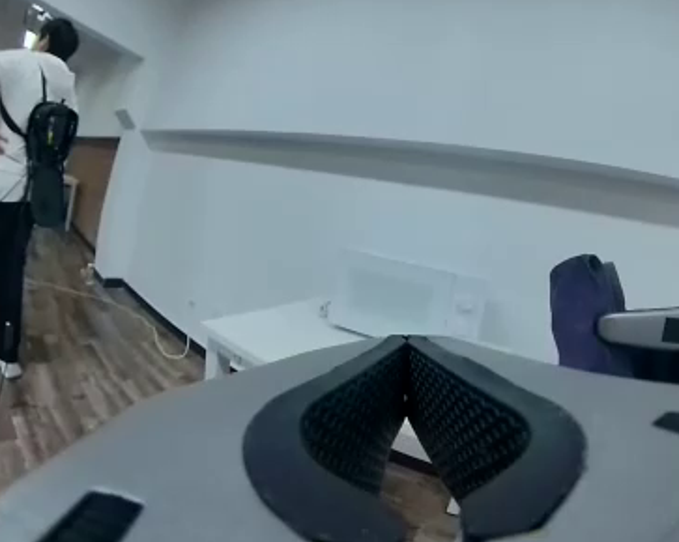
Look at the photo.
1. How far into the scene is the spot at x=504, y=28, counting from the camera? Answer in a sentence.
The camera's distance to the spot at x=504, y=28 comes out to 77.5 centimetres.
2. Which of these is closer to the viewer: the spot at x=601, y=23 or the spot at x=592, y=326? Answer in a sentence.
Between the spot at x=601, y=23 and the spot at x=592, y=326, the one that comes first in depth is the spot at x=592, y=326.
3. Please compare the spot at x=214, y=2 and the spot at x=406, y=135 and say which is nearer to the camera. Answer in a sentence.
Comparing the spot at x=214, y=2 with the spot at x=406, y=135, the nearer to the camera is the spot at x=406, y=135.
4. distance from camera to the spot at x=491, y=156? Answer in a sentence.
The camera's distance to the spot at x=491, y=156 comes out to 95.0 centimetres.
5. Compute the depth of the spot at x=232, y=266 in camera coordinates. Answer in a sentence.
In camera coordinates, the spot at x=232, y=266 has a depth of 178.9 centimetres.
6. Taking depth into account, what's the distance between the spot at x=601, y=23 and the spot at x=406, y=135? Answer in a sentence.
The spot at x=601, y=23 and the spot at x=406, y=135 sit about 104.4 centimetres from each other.
